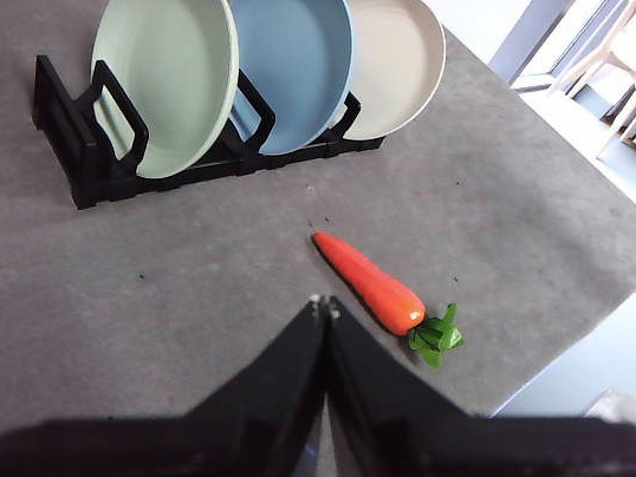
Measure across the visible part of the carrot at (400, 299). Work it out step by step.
Real size: about 17.9 cm
Opposite edges: (319, 231), (457, 346)
Size in pixels = sqrt((457 - 319)^2 + (346 - 231)^2) = 180 px
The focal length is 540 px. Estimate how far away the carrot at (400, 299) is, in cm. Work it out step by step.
Depth = focal length * real size / size in pixels = 540 * 17.9 / 180 = 53.7 cm
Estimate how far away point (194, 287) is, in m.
0.47
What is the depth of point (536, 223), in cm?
77.9
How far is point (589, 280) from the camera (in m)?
0.74
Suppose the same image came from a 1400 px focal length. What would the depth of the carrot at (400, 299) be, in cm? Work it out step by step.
Depth = focal length * real size / size in pixels = 1400 * 17.9 / 180 = 139.2 cm
